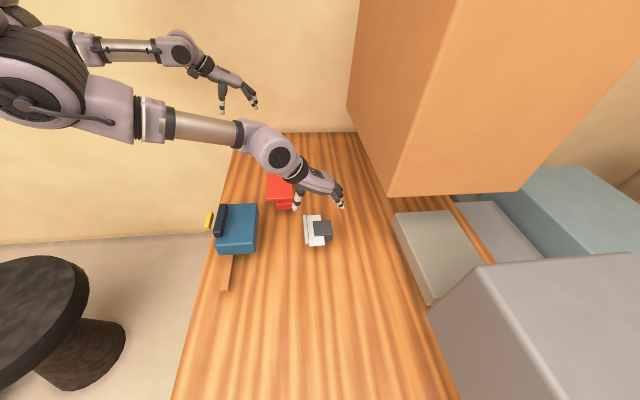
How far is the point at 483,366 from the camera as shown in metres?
0.326

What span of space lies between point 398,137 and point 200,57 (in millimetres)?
608

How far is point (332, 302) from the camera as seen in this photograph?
1.899ft

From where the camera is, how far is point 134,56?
0.566 metres

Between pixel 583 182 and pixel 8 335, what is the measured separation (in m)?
2.175

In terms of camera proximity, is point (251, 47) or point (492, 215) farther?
point (492, 215)

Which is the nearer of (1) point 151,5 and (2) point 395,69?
(2) point 395,69

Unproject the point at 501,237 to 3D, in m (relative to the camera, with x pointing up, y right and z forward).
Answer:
(-0.154, 0.747, 0.953)

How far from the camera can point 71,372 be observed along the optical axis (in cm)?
94.0

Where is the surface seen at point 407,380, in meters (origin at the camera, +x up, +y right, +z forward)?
(-0.372, 0.180, 0.477)

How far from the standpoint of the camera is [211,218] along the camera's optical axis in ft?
2.064

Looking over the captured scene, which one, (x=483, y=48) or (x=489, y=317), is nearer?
(x=489, y=317)

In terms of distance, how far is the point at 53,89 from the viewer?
0.876ft

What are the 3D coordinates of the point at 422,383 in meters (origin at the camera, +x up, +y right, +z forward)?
(-0.376, 0.210, 0.474)

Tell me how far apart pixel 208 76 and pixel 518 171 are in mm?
872

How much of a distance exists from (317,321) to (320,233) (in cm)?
22.3

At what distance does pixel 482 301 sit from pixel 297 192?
1.363 feet

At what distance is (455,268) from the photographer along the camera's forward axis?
575 millimetres

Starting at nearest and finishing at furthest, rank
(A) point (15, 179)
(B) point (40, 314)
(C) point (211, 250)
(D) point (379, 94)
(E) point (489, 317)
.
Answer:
1. (E) point (489, 317)
2. (D) point (379, 94)
3. (C) point (211, 250)
4. (B) point (40, 314)
5. (A) point (15, 179)

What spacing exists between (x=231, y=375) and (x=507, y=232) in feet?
3.652

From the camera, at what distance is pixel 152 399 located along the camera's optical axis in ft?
3.256

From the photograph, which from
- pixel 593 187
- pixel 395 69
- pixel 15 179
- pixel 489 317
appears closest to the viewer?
pixel 489 317

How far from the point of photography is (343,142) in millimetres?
1111
